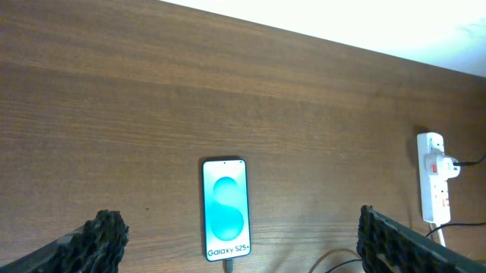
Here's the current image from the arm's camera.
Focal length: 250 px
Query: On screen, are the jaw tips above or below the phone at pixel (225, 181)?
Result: below
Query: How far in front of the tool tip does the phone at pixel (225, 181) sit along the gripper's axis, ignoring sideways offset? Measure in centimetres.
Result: about 26.4cm
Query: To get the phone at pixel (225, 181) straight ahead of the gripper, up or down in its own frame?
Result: down
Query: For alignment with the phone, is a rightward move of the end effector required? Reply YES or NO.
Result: NO
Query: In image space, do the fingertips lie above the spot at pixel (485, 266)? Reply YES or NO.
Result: YES
